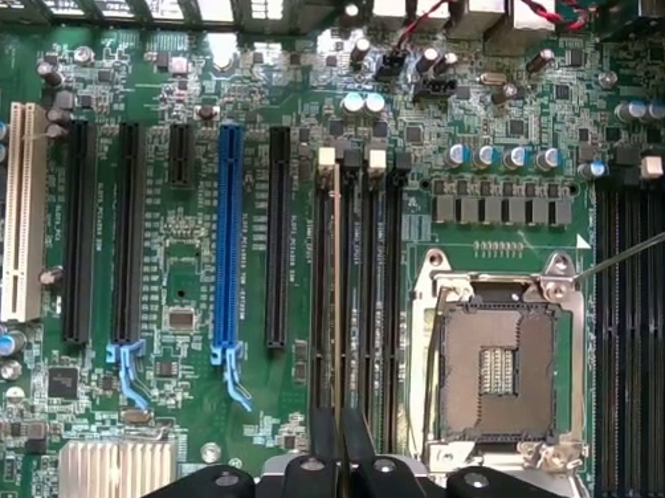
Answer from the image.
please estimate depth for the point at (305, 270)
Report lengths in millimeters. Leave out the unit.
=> 223
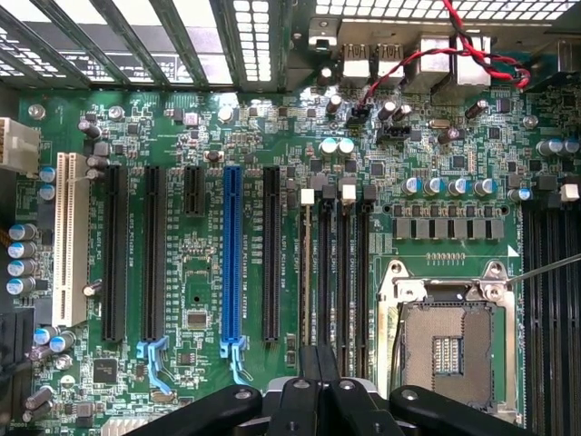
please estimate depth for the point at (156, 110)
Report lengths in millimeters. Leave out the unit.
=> 194
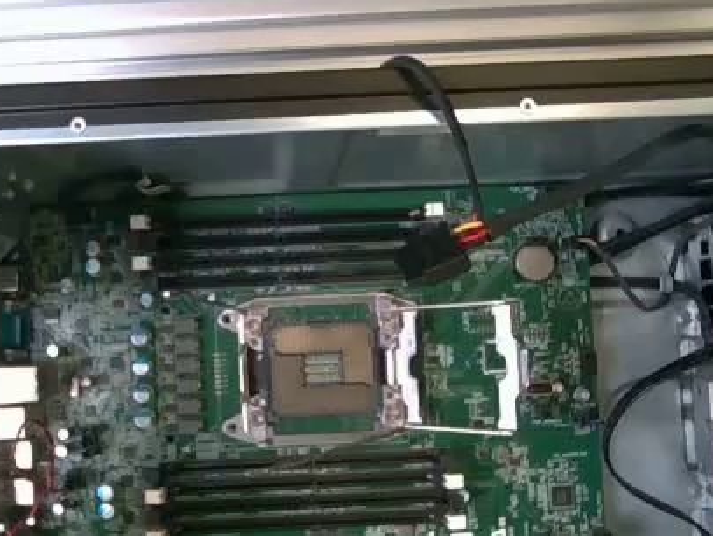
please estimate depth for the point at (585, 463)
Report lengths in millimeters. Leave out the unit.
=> 368
